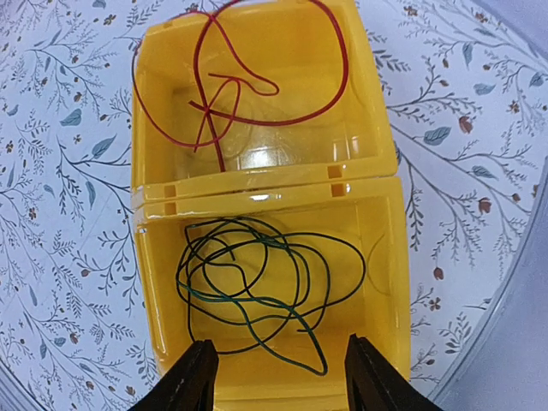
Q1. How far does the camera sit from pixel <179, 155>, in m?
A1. 0.227 metres

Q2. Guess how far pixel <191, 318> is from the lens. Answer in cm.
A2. 22.1 centimetres

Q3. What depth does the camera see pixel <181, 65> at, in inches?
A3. 8.1 inches

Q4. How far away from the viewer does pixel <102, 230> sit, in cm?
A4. 23.7 centimetres

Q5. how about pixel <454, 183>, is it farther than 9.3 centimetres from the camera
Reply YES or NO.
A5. YES

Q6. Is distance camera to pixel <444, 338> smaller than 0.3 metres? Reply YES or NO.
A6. YES

